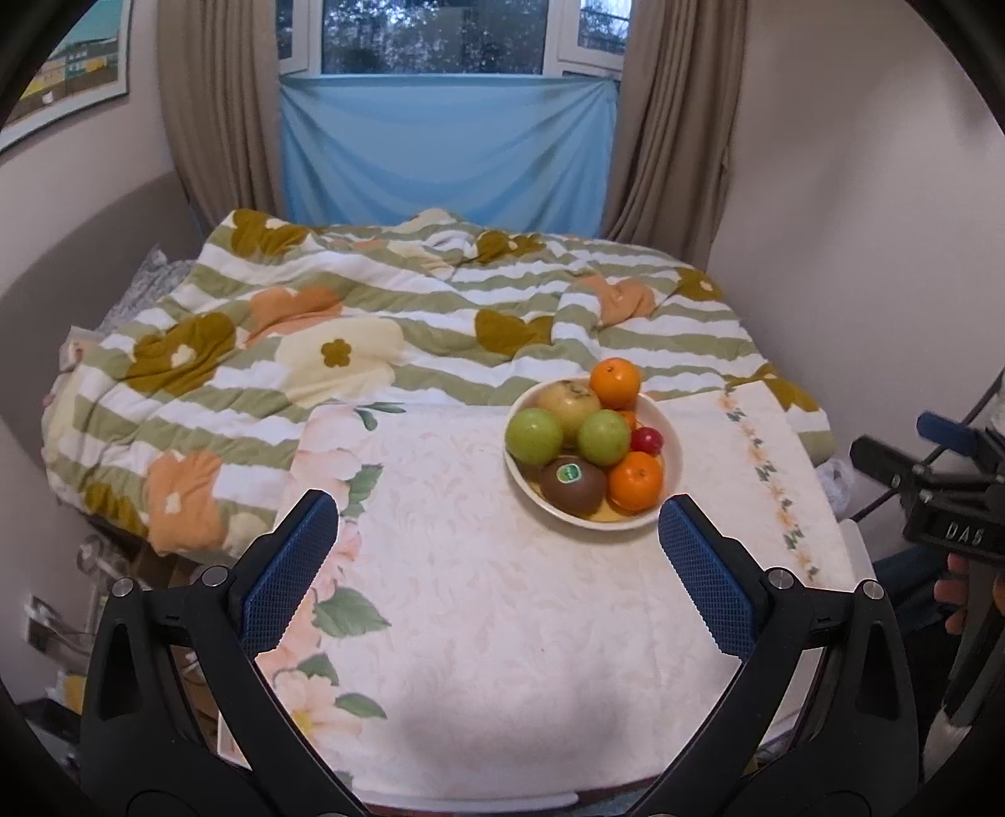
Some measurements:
How far would I have to move to get from the small red fruit @ [647, 440] to the brown kiwi @ [573, 482] in a straight line? Use m. Just the number. Answer: 0.100
How far would I have to move to get from the table @ [440, 618] to the yellow pear @ [569, 403] in a straight line? Use m. Just the number. Answer: 0.240
How far would I have to move to get from the green-striped floral quilt @ [377, 340] to the pale floral cloth @ [490, 604] in a straight line? Use m. Just the number. Answer: 0.617
How wide does the brown kiwi @ [573, 482] measure? Use m. Just the number. Answer: 0.066
Give the depth of the small red fruit @ [647, 440] relative to the camera. Use m. Just the number. Answer: 0.379
Out of the brown kiwi @ [573, 482] and the green-striped floral quilt @ [377, 340], which is closer in? Answer: brown kiwi
